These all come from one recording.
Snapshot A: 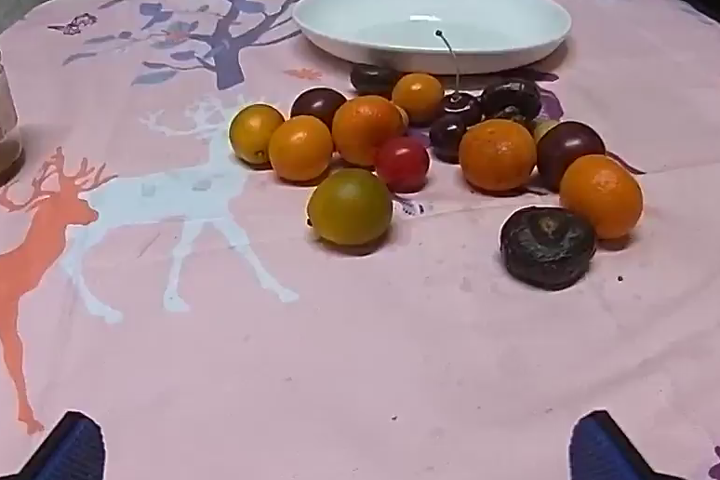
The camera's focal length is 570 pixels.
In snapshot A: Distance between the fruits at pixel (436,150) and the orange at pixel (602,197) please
4.5in
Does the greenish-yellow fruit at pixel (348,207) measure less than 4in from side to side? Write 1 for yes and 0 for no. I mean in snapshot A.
1
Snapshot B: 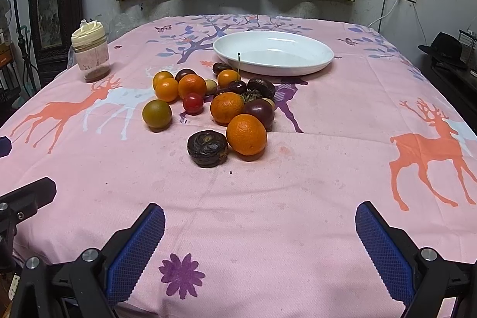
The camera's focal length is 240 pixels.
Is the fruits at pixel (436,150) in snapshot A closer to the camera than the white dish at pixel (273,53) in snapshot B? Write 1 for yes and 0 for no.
1
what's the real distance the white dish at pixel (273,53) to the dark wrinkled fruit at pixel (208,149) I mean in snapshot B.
14.0in
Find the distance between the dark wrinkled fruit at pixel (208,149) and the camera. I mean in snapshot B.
9.5in
